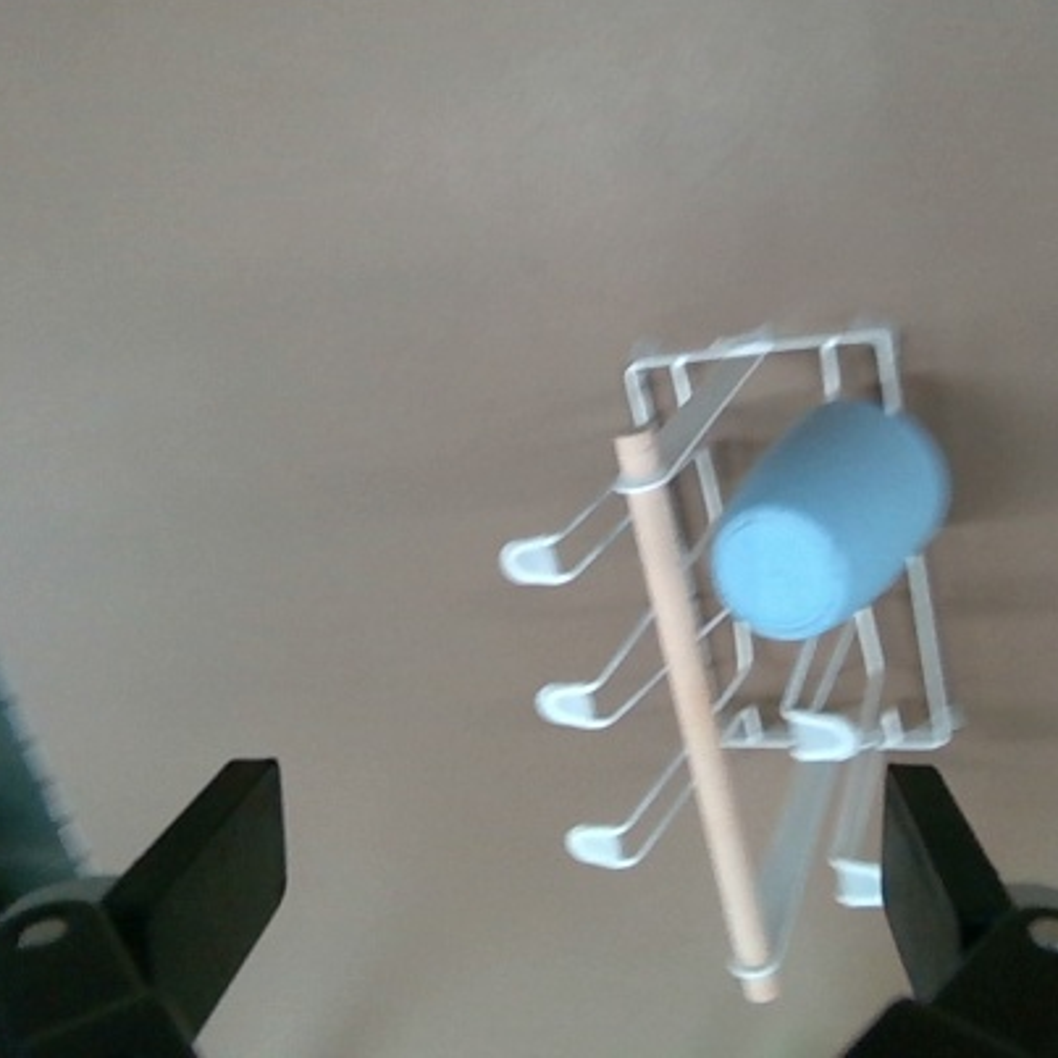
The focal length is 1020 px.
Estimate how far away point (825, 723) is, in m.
0.39
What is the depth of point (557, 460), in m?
0.57
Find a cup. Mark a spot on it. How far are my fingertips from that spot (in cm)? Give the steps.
Where the fingertips would meet: pixel (582, 824), depth ≈ 16.4 cm
Cup: pixel (825, 523), depth ≈ 35.6 cm
Forward = object depth - fingertip depth = 35.6 - 16.4 = 19.2 cm
Right of the fingertips ≈ 7.3 cm
Down from the fingertips ≈ -3.3 cm
Total distance = √(forward² + right² + down²) = √(19.2² + 7.3² + (-3.3)²) = 20.8 cm
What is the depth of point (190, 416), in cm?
65.4
